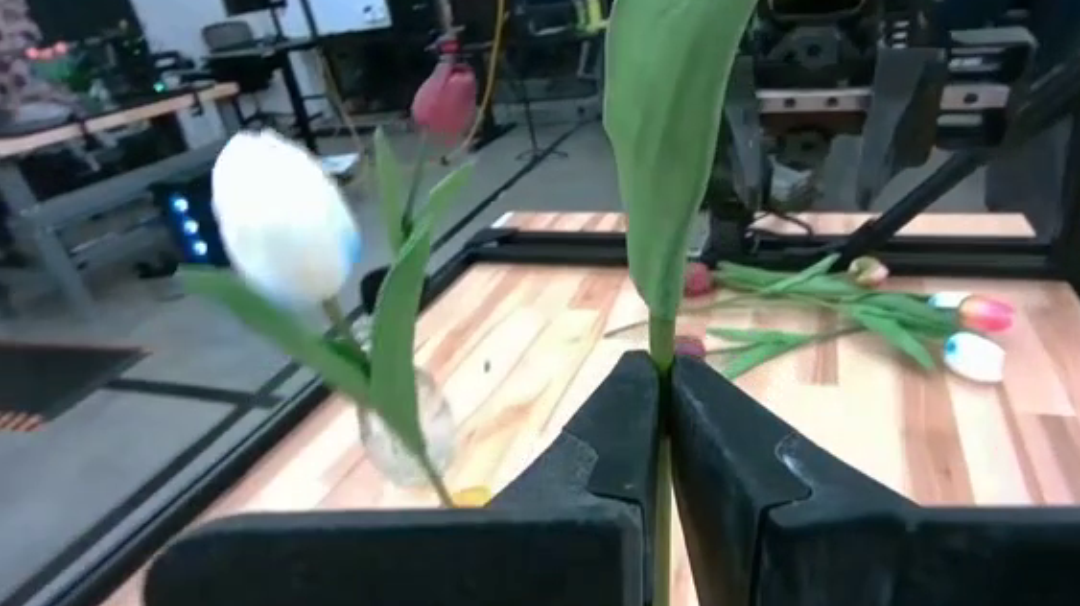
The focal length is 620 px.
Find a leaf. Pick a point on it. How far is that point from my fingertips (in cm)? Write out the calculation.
Where the fingertips would meet: pixel (662, 385), depth ≈ 11.0 cm
Leaf: pixel (211, 282), depth ≈ 16.7 cm
Ahead = object depth - fingertip depth = 16.7 - 11.0 = 5.7 cm
Right of the fingertips ≈ -11.7 cm
Down from the fingertips ≈ -1.7 cm
Straight-line distance = sqrt(ahead^2 + right^2 + down^2) = sqrt(5.7^2 + (-11.7)^2 + (-1.7)^2) = 13.1 cm
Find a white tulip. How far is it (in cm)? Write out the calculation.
Pixel: (288, 231)
Edges: (236, 135), (325, 301)
Apparent span = sqrt((325 - 236)^2 + (301 - 135)^2) = 188 px
Physical span ≈ 4.8 cm
Depth = focal length * physical span / apparent span = 620 * 4.8 / 188 = 15.8 cm
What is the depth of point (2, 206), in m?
2.799
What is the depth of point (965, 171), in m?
0.633
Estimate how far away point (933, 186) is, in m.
0.649
